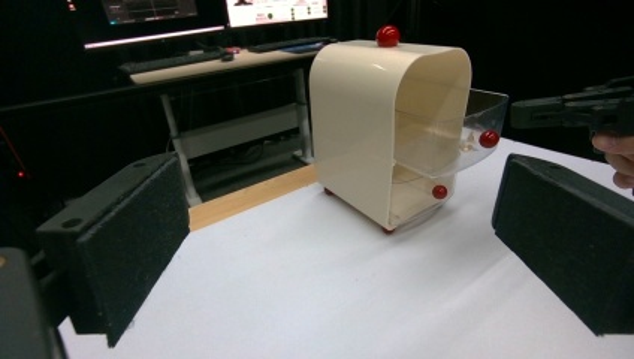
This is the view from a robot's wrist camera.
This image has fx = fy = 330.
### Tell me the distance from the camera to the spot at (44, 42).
About 151 cm.

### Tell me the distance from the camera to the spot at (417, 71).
About 40 cm.

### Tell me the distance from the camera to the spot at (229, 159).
About 225 cm.

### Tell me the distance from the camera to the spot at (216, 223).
About 45 cm.

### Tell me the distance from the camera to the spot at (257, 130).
About 189 cm.

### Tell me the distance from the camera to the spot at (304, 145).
About 204 cm.

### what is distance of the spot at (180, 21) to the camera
About 142 cm from the camera.

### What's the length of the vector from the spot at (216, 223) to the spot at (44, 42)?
Best guess: 170 cm.

